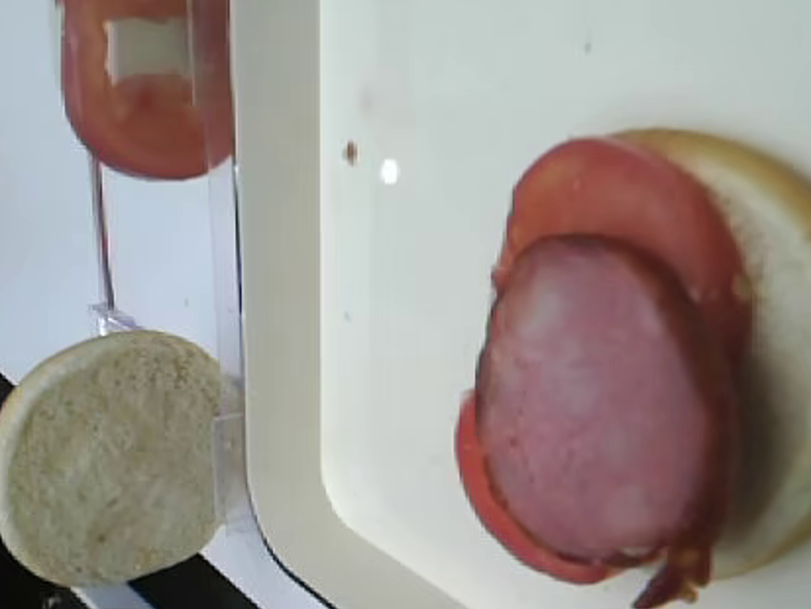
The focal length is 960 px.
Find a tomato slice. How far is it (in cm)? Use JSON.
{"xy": [142, 122], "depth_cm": 28.7}
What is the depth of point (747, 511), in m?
0.172
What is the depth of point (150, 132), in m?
0.288
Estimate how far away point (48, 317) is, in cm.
53.6
